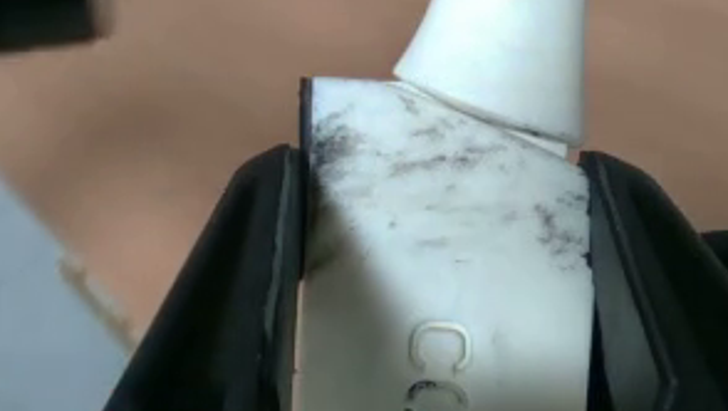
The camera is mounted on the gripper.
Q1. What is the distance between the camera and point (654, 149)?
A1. 59.3 centimetres

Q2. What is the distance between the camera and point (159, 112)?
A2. 74.9 centimetres

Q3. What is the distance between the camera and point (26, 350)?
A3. 124.1 centimetres

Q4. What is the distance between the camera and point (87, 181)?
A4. 70.3 centimetres

